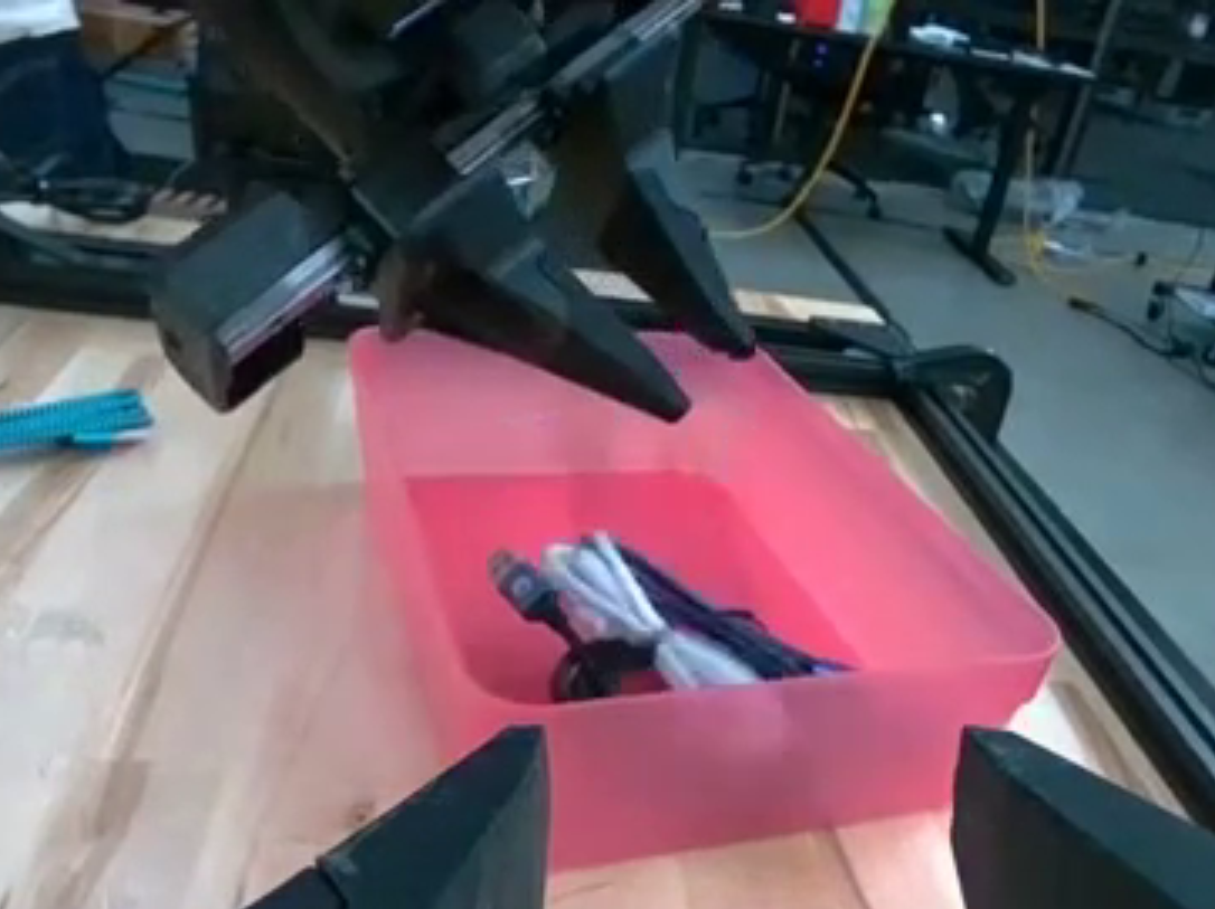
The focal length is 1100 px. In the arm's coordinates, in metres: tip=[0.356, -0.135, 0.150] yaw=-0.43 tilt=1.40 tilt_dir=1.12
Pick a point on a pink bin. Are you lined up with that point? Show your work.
Pink bin: pixel (746, 491)
Going straight down, the gripper lands: below the image
Offset right in the image ≈ 0.043 m
Offset up in the image ≈ 0.387 m
Image right, in the arm's axes = (cos(yaw), sin(yaw)) = (cos(-0.43), sin(-0.43)) = (0.909, -0.417)
Image up, in the arm's axes = (-sin(yaw), cos(yaw)) = (0.417, 0.909)
Move = offset right × image right + offset up × image up = 0.043 × (0.909, -0.417) + 0.387 × (0.417, 0.909) = (0.200, 0.334) m
Target = tip + move = (0.356, -0.135) + (0.200, 0.334) = (0.556, 0.199) m
Length of the move = √(0.200² + 0.334²) = 0.389 m
Lined up (within 0.02 m)? 0.389 ≥ 0.02, so no
